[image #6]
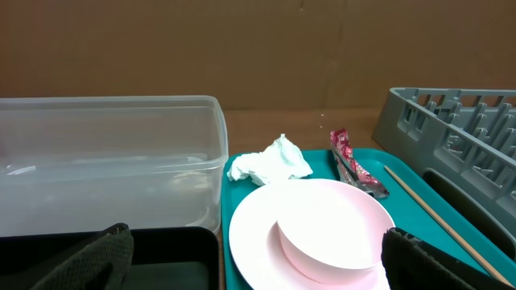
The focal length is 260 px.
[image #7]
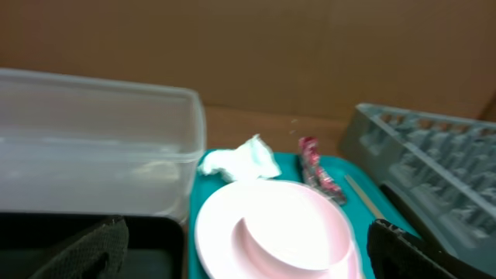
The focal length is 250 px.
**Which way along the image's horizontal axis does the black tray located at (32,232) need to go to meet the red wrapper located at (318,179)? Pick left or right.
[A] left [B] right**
B

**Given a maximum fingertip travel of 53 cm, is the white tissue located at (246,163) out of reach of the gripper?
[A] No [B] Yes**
A

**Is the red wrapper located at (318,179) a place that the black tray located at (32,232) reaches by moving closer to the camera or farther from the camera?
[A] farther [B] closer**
A

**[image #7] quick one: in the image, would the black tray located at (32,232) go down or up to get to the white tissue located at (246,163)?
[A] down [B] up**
B

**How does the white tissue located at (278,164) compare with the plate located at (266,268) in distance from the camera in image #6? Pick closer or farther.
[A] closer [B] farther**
B

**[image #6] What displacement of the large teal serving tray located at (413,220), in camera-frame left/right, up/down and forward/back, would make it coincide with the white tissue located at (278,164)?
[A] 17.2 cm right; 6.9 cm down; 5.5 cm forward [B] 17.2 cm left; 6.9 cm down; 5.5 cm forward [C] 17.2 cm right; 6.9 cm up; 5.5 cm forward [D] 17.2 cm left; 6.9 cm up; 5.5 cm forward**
D

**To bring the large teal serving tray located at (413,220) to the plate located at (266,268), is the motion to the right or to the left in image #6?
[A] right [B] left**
B

